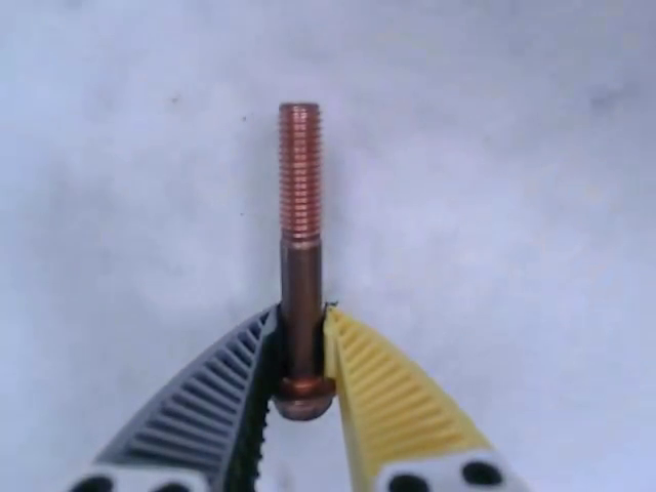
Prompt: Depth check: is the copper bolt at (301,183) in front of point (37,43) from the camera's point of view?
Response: yes

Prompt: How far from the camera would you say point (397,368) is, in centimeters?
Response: approximately 11cm

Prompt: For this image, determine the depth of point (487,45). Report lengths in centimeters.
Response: approximately 12cm

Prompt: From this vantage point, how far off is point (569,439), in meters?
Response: approximately 0.16m

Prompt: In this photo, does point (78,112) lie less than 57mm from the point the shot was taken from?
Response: no

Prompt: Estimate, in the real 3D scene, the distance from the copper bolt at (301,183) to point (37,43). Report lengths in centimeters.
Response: approximately 9cm

